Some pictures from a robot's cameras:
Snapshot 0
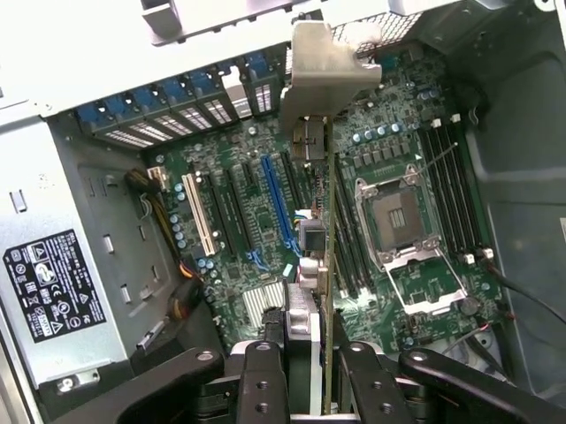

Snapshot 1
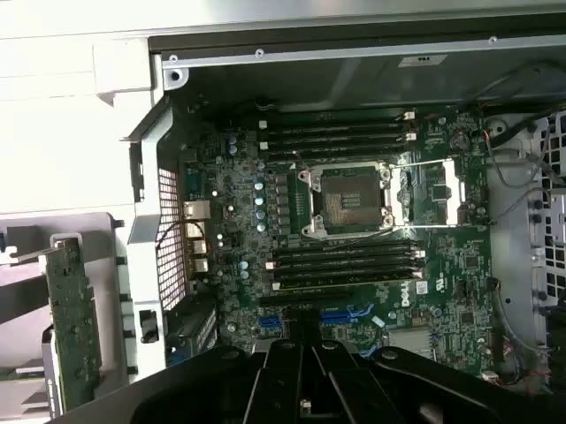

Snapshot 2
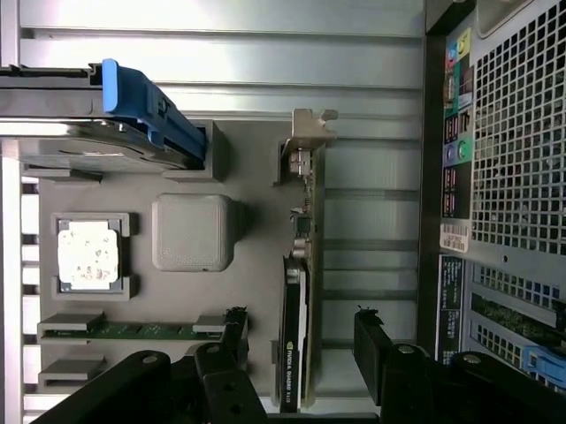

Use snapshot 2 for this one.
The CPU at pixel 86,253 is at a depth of 0.248 meters.
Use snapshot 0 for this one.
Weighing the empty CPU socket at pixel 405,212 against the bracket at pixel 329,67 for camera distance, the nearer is the bracket.
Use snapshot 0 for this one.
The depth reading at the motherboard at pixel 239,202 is 0.358 meters.
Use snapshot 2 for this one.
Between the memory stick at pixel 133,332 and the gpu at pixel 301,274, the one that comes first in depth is the gpu.
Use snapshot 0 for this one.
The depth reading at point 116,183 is 0.288 meters.
